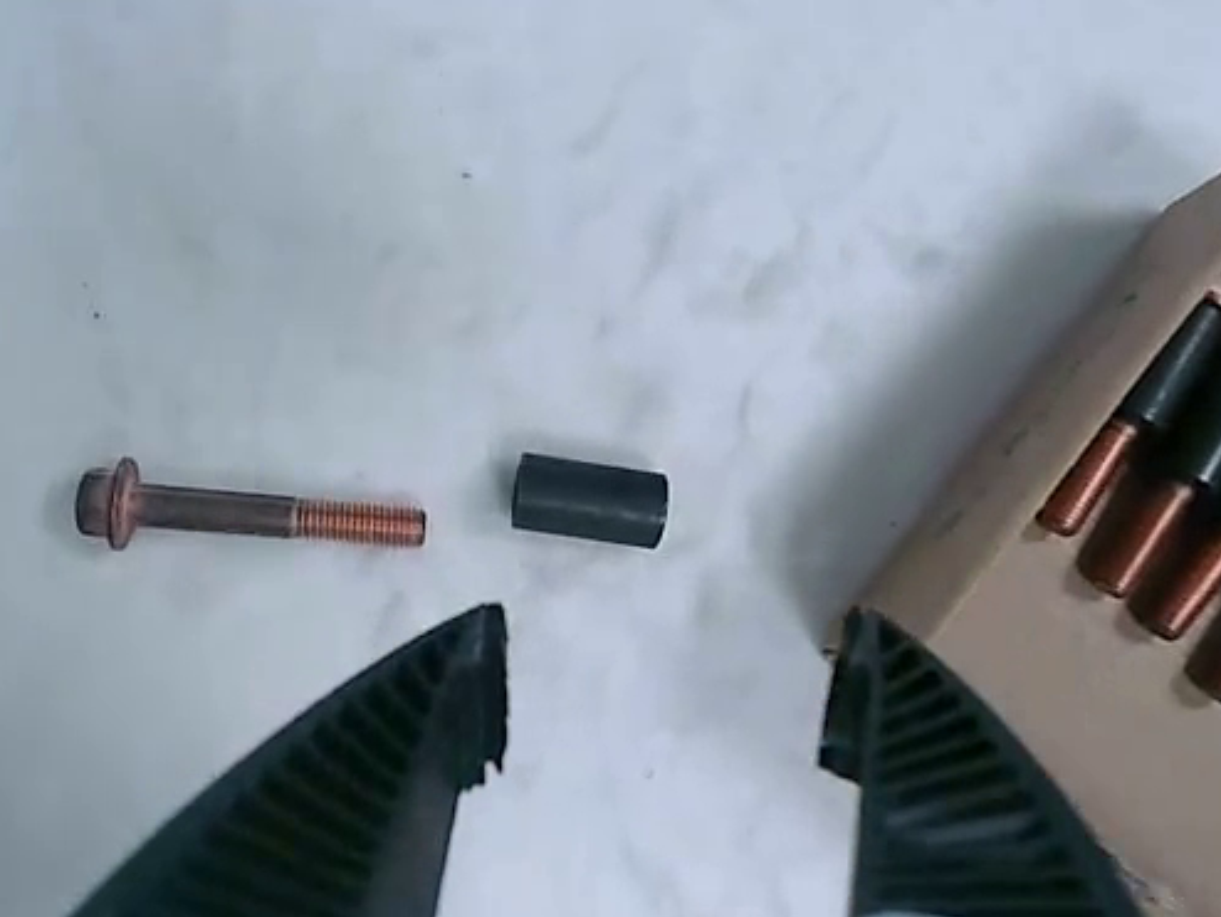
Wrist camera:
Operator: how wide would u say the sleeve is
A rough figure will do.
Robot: 18 mm
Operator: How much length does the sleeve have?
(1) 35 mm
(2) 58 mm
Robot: 1
